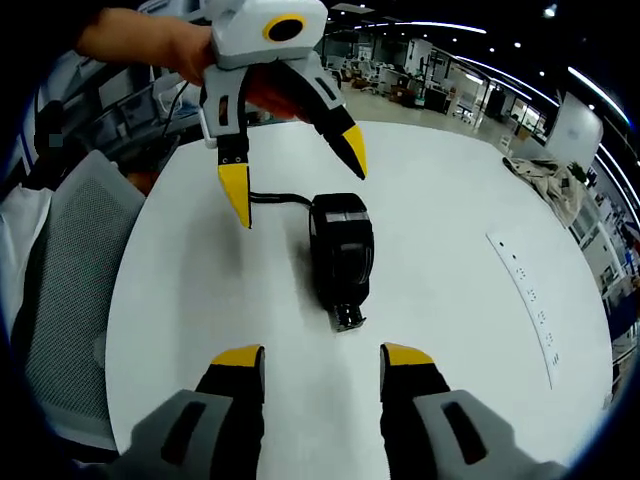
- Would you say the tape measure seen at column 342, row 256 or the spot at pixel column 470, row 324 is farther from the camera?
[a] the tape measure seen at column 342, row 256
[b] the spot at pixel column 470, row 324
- [b] the spot at pixel column 470, row 324
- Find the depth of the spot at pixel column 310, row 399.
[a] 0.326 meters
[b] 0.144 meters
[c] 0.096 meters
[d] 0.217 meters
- [b] 0.144 meters
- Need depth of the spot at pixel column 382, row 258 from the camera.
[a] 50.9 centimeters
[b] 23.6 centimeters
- [b] 23.6 centimeters
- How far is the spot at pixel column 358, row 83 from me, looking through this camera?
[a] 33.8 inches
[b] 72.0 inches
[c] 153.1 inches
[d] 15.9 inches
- [c] 153.1 inches
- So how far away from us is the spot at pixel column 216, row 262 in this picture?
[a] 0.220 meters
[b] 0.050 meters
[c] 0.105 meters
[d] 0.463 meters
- [a] 0.220 meters
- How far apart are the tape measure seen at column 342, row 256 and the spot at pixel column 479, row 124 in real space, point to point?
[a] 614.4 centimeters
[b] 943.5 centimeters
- [a] 614.4 centimeters
